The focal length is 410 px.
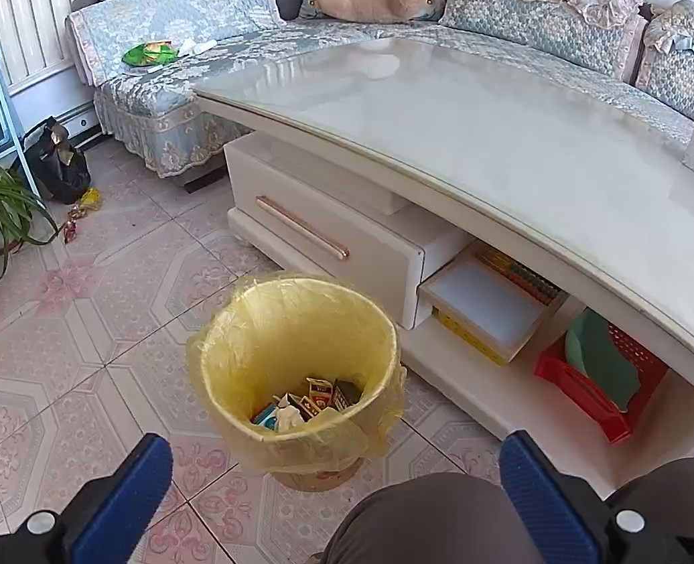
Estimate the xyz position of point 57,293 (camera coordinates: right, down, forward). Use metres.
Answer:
(-0.870, 0.016, 1.018)

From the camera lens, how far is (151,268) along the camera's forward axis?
108.0 cm

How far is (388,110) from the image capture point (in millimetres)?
634

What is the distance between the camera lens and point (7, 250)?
108.6cm

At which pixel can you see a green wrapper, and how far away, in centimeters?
(146, 53), 119.1 centimeters

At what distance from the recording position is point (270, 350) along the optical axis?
2.132 feet

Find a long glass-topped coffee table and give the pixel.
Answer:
[506, 149]

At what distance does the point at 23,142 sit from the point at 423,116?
165.9 centimetres

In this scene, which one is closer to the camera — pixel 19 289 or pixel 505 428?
pixel 505 428

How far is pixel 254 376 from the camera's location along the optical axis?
63.2 centimetres

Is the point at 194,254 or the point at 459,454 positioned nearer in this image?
the point at 459,454

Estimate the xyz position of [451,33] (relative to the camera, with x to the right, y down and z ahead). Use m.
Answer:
(0.466, -1.120, 1.557)

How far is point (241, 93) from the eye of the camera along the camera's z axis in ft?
2.40

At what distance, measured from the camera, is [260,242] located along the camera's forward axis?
0.99m

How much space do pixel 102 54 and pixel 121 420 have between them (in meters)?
1.36

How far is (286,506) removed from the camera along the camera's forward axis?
630 millimetres

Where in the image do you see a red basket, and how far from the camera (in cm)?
[600,378], 56.2 cm

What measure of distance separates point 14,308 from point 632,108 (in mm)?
2026

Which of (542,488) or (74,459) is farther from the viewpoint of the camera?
(74,459)

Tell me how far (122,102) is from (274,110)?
0.91 meters

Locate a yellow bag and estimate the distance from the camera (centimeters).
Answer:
(298, 364), 69.8 centimeters
